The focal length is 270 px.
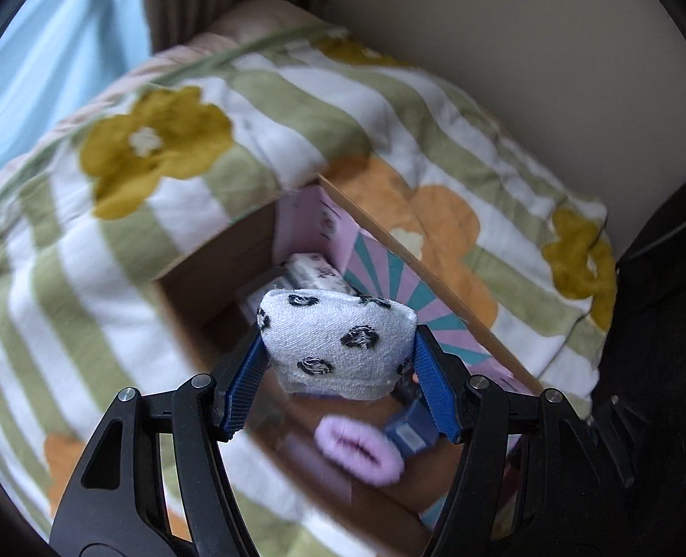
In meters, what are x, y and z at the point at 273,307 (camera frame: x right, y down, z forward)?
(-0.028, 0.012, 0.106)

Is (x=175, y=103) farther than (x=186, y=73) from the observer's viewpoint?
No

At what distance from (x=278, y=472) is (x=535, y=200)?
0.533m

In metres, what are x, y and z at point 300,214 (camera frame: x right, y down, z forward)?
(-0.040, -0.060, 0.249)

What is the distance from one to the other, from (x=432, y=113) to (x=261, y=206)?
345 mm

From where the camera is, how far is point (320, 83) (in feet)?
1.089

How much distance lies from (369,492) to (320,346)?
17.9cm

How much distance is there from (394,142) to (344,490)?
1.340 ft

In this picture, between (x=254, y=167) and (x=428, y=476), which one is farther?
(x=254, y=167)

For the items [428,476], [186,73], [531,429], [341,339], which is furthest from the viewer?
[186,73]

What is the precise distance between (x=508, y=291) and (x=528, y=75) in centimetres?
53.3

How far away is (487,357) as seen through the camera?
18.8 centimetres

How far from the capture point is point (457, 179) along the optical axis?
368 mm

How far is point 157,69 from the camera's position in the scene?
0.329 meters

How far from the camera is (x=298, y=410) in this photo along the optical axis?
0.234 meters

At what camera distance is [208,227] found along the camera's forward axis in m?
0.267

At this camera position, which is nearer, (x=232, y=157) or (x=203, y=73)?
(x=232, y=157)

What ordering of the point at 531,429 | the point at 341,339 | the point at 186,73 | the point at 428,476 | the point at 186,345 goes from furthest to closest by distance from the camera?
the point at 186,73 → the point at 428,476 → the point at 186,345 → the point at 341,339 → the point at 531,429

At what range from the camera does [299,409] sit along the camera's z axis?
0.235 meters

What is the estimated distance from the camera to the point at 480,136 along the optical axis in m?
0.399

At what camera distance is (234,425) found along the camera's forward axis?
0.068 m

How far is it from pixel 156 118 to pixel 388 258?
38.1 cm

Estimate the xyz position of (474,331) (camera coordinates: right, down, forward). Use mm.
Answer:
(102, 43, 192)
